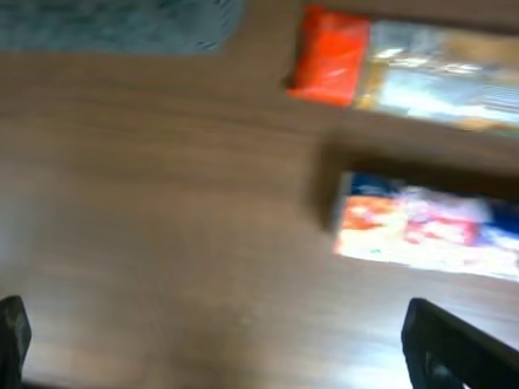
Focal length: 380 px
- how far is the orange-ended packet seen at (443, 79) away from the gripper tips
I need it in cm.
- Around 33.9 cm, I'd say.
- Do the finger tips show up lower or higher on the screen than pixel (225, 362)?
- In the picture, the finger tips appear higher than pixel (225, 362).
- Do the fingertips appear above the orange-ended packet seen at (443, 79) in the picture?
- No.
